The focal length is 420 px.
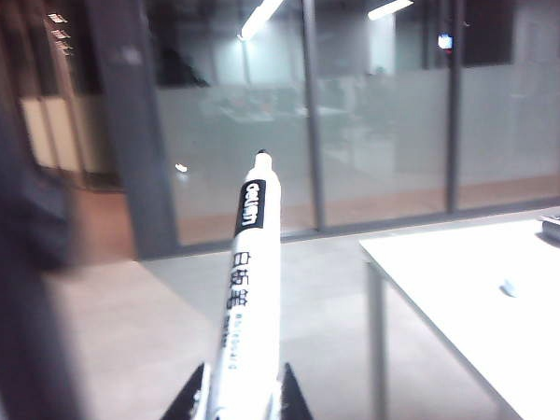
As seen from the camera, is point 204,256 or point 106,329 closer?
point 106,329

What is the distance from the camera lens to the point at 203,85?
2823 mm

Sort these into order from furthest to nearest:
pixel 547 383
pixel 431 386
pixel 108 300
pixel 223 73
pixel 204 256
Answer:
pixel 204 256 > pixel 223 73 > pixel 108 300 > pixel 431 386 > pixel 547 383

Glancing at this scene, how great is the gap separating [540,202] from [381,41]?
6.123 ft

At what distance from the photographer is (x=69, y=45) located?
9.913ft

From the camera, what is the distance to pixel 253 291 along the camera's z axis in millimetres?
114

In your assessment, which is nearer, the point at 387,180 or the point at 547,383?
the point at 547,383

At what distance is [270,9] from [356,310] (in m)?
1.936

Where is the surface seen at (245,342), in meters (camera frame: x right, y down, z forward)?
(-0.008, 0.031, 0.102)

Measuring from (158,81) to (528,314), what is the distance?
2593 mm

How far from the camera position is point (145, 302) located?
2.477 metres

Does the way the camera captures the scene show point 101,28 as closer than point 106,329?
No

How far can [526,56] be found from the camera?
3.031 metres

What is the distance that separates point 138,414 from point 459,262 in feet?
4.361

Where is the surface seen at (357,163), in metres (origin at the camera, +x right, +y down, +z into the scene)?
(0.568, -0.341, 3.119)

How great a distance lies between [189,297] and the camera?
2.503 meters

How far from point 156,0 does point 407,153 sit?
1.986 m

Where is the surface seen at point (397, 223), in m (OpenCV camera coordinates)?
(0.919, 0.106, 3.320)

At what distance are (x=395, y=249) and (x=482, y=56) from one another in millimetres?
2543

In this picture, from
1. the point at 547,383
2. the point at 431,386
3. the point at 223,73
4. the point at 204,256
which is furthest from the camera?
the point at 204,256

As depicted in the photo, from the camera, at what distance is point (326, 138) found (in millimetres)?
3025

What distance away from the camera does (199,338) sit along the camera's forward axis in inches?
82.12

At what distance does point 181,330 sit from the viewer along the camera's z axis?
7.095ft
